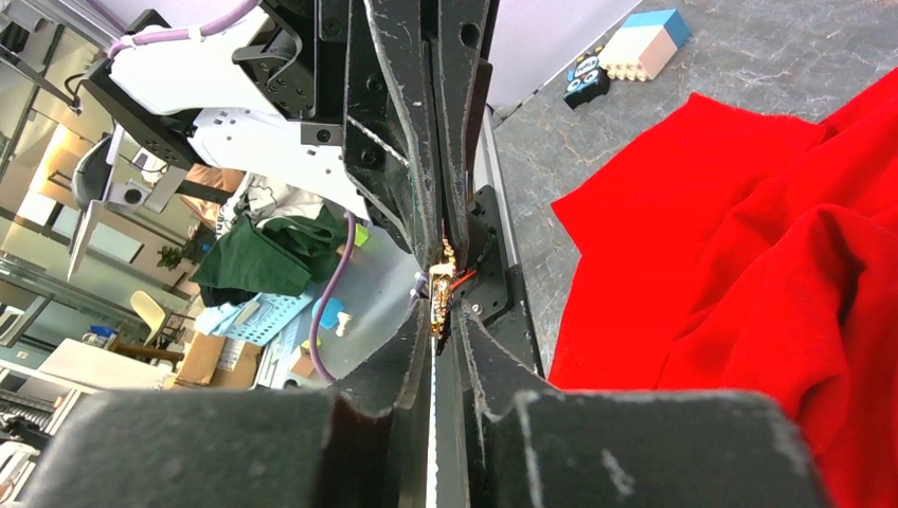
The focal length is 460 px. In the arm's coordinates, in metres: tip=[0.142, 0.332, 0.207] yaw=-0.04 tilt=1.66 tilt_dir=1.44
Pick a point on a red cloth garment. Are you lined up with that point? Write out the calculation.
Red cloth garment: pixel (731, 222)
Spot straight below the gripper: (691, 473)
Gap right in the image ≈ 0.084 m
Gap up in the image ≈ 0.117 m
Image right, in the arm's axes = (cos(yaw), sin(yaw)) = (cos(-0.04), sin(-0.04)) = (0.999, -0.040)
Image up, in the arm's axes = (-sin(yaw), cos(yaw)) = (0.040, 0.999)
Move = gap right × image right + gap up × image up = 0.084 × (0.999, -0.040) + 0.117 × (0.040, 0.999) = (0.089, 0.114) m
New position = tip + move = (0.142, 0.332) + (0.089, 0.114) = (0.231, 0.446) m
Distance to move = √(0.089² + 0.114²) = 0.145 m
Lined up (within 0.02 m)? 0.145 ≥ 0.02, so no
